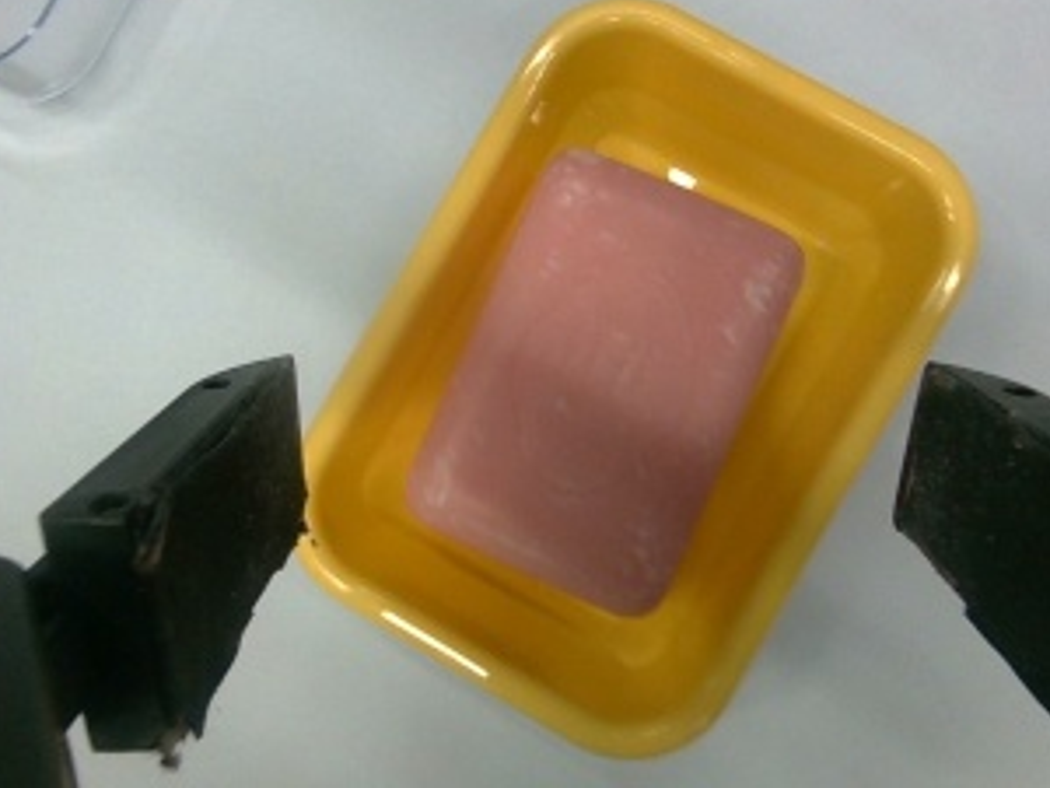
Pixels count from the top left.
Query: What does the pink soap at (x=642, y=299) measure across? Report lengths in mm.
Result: Looks like 50 mm.
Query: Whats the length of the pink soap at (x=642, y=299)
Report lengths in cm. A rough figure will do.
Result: Roughly 8 cm.
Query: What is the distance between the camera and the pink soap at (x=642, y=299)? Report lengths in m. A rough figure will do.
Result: Approximately 0.14 m.
